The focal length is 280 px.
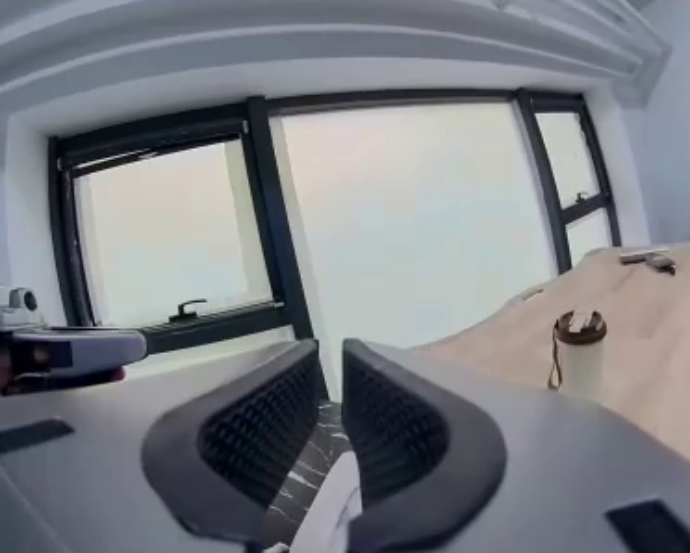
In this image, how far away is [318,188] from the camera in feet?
3.819

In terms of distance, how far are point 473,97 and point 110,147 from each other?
1.851 m

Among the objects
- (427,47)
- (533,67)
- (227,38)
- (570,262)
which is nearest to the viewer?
(227,38)

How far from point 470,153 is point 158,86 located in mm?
1512

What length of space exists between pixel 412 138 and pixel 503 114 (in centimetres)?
74.8

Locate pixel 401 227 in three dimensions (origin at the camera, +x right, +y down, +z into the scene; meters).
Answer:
(0.267, -0.224, 1.290)

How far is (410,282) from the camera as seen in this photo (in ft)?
4.358

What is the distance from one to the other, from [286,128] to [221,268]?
667 millimetres

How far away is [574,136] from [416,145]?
1.498 m

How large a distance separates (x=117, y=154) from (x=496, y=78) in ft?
6.236

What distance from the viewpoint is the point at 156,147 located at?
2.942 ft

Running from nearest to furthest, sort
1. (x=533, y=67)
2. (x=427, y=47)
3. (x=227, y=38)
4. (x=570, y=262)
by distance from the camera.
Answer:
(x=227, y=38)
(x=427, y=47)
(x=533, y=67)
(x=570, y=262)

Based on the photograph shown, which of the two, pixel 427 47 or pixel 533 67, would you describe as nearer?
pixel 427 47

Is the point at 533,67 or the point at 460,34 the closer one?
the point at 460,34

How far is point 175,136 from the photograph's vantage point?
90.3 cm

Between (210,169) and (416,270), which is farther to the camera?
(416,270)

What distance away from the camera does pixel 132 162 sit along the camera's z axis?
91.0 centimetres

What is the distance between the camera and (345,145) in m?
1.179

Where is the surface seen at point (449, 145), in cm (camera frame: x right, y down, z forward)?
(57.2, -67.3, 133.5)

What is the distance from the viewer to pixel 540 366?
23.97 inches

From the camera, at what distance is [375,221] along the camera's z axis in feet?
4.107

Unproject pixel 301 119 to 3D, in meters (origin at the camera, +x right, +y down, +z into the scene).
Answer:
(-0.194, -0.695, 1.108)

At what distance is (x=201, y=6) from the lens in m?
0.598
